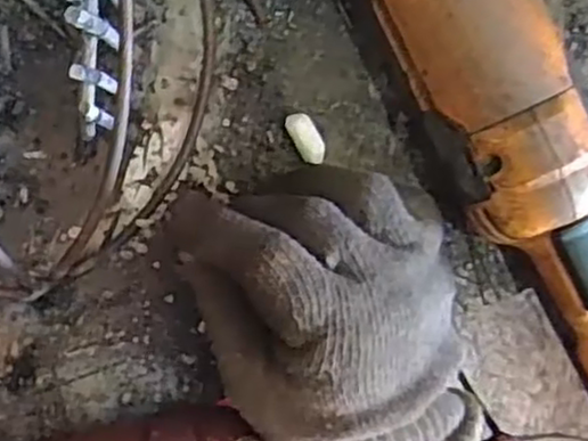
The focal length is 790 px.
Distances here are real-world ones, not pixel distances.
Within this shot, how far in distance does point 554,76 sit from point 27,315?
242mm

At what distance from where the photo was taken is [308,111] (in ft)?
1.20

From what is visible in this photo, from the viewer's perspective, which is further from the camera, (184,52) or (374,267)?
(184,52)

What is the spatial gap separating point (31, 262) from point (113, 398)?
2.79 inches

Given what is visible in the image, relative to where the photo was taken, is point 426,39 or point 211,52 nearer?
point 426,39

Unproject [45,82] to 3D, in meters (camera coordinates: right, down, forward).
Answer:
(-0.114, -0.063, 0.353)

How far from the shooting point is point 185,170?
0.36 m

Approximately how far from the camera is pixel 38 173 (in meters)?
0.35

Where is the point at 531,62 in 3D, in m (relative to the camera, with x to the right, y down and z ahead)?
(0.088, -0.060, 0.302)

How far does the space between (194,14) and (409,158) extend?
120 mm

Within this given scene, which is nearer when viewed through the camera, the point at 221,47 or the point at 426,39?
the point at 426,39

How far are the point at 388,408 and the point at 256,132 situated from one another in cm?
13.6

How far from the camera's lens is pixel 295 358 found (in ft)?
0.96

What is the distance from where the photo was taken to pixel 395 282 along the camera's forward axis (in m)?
0.30

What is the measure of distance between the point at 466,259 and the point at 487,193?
6.1cm

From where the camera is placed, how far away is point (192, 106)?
360mm

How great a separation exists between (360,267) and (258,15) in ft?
0.45

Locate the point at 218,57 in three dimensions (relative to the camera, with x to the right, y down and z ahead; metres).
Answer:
(-0.035, -0.075, 0.361)

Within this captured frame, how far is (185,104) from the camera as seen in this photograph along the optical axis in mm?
360

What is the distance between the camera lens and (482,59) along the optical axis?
0.986 feet

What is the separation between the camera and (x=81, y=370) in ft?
1.16
